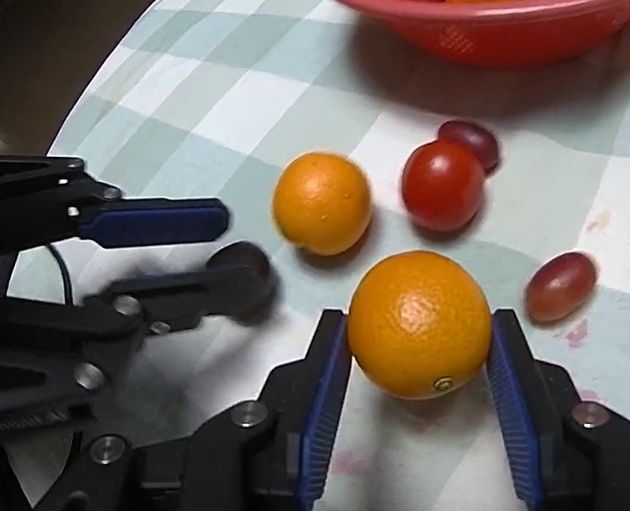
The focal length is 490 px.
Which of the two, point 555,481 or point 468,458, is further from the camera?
point 468,458

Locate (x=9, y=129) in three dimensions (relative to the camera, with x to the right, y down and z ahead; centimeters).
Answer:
(-134.8, -47.9, 175.4)

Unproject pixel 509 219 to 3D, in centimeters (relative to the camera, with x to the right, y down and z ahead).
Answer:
(7.1, -1.3, 16.8)

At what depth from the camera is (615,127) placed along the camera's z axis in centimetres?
16.5

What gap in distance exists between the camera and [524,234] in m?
0.163

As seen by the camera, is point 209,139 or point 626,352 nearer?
point 626,352

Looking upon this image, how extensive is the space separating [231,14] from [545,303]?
31.5cm

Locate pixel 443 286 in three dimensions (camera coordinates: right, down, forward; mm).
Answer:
(29, 7, 109)

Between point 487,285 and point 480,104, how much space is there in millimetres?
90

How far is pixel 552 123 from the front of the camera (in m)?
0.180

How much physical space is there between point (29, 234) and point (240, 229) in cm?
9.4

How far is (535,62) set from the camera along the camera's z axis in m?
0.190

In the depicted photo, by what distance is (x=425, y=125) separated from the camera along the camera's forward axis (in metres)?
0.207

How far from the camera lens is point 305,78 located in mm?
257

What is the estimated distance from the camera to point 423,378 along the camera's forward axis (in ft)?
0.351

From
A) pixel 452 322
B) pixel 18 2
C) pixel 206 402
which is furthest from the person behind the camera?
pixel 18 2

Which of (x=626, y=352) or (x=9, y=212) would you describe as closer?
(x=626, y=352)

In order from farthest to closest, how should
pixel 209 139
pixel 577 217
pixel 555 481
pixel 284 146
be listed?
pixel 209 139
pixel 284 146
pixel 577 217
pixel 555 481

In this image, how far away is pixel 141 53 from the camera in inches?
14.41

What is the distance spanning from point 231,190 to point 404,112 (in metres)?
0.091

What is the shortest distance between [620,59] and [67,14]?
9.629ft

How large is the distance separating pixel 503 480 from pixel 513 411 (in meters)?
0.061

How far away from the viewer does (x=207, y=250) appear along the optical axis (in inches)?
8.64
